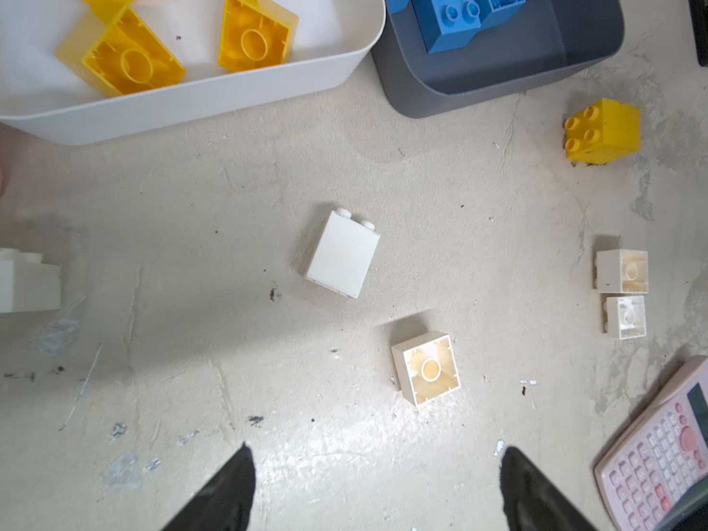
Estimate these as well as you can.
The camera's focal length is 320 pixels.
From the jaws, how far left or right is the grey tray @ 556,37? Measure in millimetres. 151 mm right
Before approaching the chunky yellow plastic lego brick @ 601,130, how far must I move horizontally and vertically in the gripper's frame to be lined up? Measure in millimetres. 167 mm right, 73 mm up
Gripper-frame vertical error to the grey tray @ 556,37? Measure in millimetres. 134 mm up
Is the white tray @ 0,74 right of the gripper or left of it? left
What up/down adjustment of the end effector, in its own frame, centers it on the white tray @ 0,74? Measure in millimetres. 100 mm up
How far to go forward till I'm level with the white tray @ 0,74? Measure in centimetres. about 10.9 cm
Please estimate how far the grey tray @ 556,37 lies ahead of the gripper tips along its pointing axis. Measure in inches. about 10.0 in
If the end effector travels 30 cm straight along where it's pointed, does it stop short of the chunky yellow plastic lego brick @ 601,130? no
